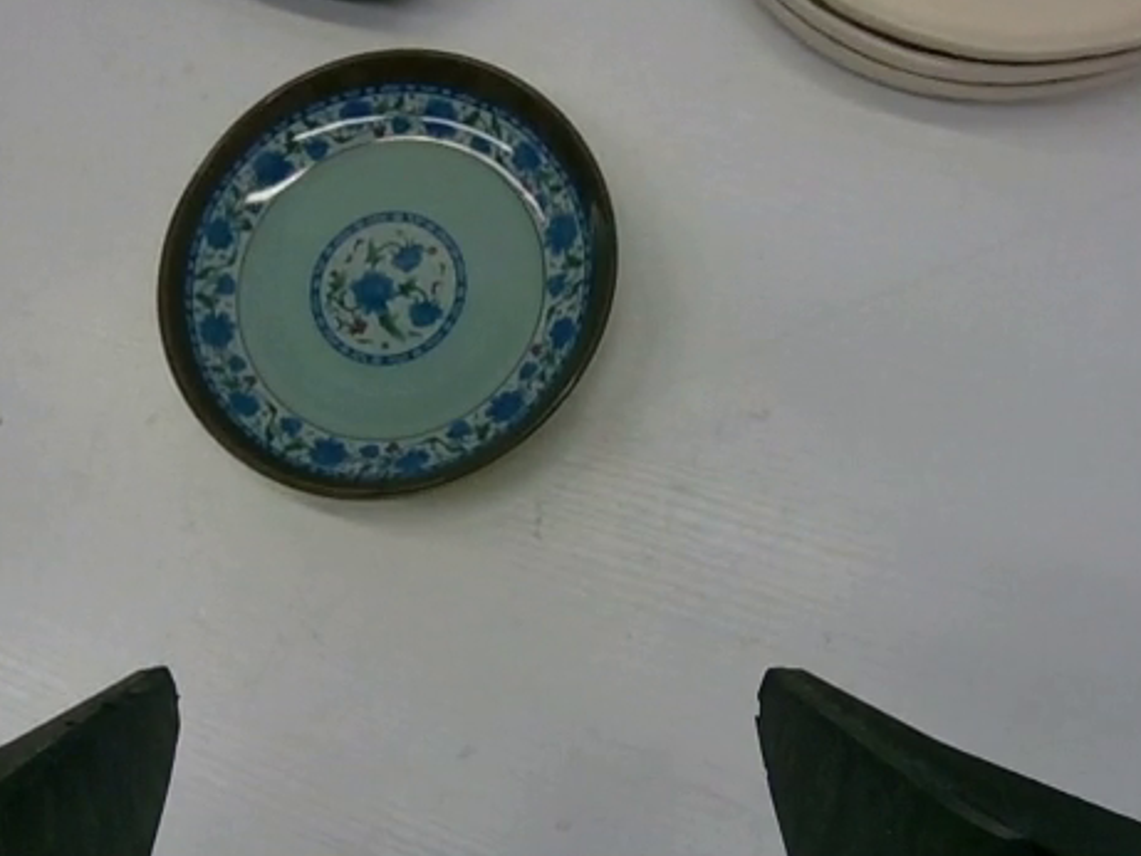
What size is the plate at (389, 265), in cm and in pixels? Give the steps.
Physical size: about 15.2 cm
Edges: (179, 378), (597, 169)
Size in pixels = sqrt((597 - 179)^2 + (378 - 169)^2) = 467 px
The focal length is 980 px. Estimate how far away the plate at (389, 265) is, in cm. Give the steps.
Depth = focal length * physical size / size in pixels = 980 * 15.2 / 467 = 31.9 cm
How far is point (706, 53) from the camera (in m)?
0.334
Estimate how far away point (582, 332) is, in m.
0.306
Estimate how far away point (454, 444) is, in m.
0.313
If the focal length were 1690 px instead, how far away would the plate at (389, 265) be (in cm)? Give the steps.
Depth = focal length * physical size / size in pixels = 1690 * 15.2 / 467 = 55.0 cm
